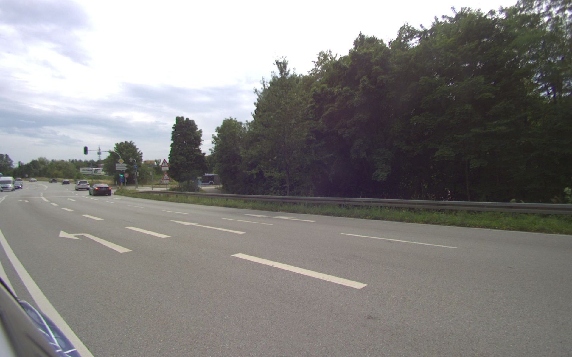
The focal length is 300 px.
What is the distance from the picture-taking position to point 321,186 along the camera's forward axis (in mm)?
26044

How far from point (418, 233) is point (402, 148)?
10739 mm

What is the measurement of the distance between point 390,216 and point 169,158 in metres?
38.1

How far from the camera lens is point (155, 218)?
1319cm

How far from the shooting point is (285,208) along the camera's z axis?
52.2 ft

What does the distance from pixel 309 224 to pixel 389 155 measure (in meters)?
8.96

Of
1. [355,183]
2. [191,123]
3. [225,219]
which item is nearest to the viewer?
[225,219]

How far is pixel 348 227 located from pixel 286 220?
114 inches

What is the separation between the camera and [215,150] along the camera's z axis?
41263mm

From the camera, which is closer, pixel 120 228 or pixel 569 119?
pixel 120 228

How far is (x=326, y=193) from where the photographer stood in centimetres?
2850

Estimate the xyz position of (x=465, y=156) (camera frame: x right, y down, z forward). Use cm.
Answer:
(1145, -129, 1853)

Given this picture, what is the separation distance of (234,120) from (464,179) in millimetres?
34452

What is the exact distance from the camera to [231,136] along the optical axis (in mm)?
39619

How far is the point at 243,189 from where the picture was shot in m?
37.4

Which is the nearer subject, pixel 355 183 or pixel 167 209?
pixel 167 209

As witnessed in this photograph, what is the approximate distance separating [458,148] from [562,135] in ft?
14.5

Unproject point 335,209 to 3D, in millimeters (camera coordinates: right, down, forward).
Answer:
(2595, 1502, 14222)

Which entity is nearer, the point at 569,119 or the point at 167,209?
the point at 569,119

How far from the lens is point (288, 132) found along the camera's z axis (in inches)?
727

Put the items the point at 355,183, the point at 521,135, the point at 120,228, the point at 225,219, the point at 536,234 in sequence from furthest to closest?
the point at 355,183 → the point at 521,135 → the point at 225,219 → the point at 120,228 → the point at 536,234

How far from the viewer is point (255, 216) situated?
14082mm

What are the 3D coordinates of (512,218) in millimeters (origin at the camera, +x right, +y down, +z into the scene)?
(7178, 1228, 9224)
